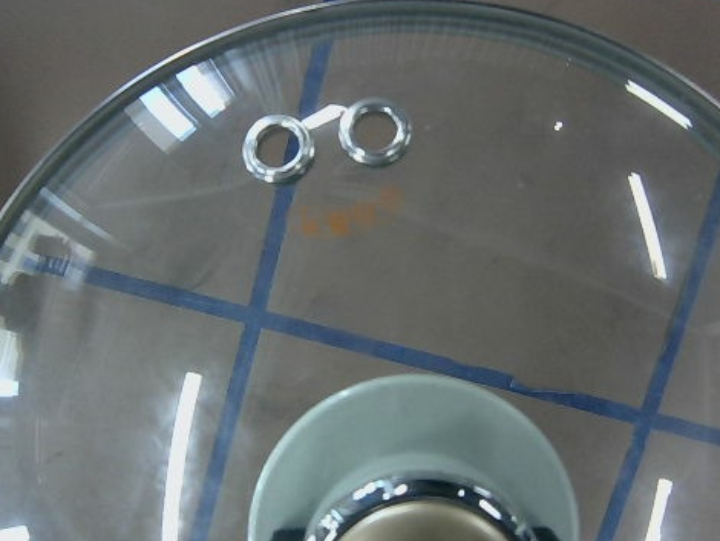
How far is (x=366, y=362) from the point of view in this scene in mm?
367

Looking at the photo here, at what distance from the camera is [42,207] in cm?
19.4

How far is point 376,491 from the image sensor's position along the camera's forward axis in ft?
0.431

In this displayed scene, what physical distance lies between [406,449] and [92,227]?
0.116 meters

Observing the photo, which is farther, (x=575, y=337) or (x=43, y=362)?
(x=575, y=337)

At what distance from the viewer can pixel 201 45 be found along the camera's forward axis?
0.189 meters

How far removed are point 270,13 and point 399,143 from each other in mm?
184

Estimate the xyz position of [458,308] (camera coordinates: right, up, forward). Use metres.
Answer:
(0.050, -0.019, 0.358)

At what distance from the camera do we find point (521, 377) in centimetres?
38.0

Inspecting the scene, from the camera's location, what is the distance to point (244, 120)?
0.212 metres

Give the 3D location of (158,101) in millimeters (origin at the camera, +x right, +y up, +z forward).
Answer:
(-55, 46, 196)

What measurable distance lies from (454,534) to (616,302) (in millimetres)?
272

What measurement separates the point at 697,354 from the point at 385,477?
0.306 m

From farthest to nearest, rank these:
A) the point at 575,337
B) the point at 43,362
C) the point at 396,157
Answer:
the point at 575,337 → the point at 396,157 → the point at 43,362

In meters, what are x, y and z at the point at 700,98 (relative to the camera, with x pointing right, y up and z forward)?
(0.087, 0.044, 0.182)

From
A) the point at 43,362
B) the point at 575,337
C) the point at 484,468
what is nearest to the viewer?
the point at 484,468

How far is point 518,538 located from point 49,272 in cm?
14.9

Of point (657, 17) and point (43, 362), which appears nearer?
point (43, 362)

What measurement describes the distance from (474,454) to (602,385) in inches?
9.98

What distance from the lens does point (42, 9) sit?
1.251 feet

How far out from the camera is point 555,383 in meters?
0.380

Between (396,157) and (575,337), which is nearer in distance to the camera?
(396,157)

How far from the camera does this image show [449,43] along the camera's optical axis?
7.51 inches
